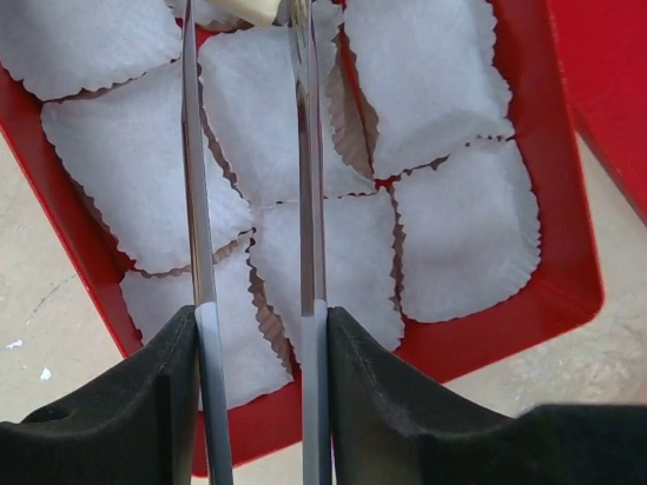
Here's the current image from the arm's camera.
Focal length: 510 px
Please tell me the depth of the surface at (256, 177) as seen from the camera. (Unit: mm) No need to be exact. Don't use digits.
two hundred thirty millimetres

depth check: the surface at (553, 371) vs the surface at (486, 42), which is farther
the surface at (553, 371)

Please tell me the depth of the surface at (586, 350) as seen from the camera. (Unit: mm) No need to be exact. Don't use digits.
three hundred nineteen millimetres

Can you tell how far the surface at (286, 357) is from the camera (mm)? No need to be exact. Don't use digits.
two hundred fifty-three millimetres

Range to the surface at (540, 164) (mm)? No need to be exact. Don't use digits.
two hundred forty-two millimetres

